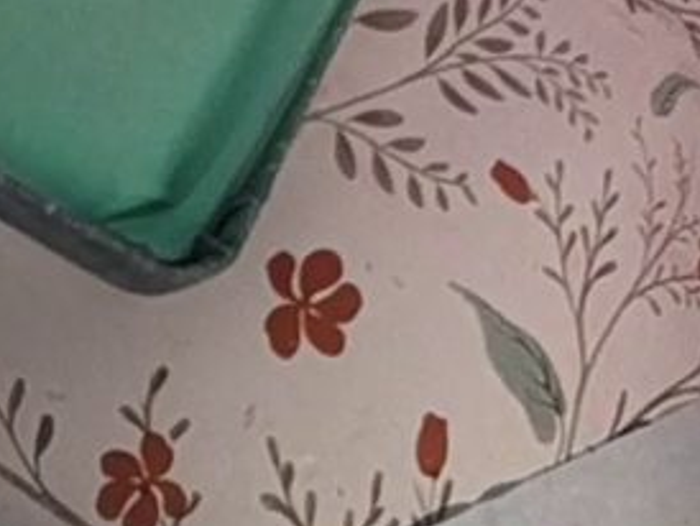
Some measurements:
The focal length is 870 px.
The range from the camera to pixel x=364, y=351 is 5.0 in.
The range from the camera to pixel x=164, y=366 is 4.3 in.
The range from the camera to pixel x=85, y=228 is 3.6 in.
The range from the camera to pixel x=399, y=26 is 5.7 in.
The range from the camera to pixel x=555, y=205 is 6.2 in.
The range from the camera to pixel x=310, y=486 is 4.7 in.
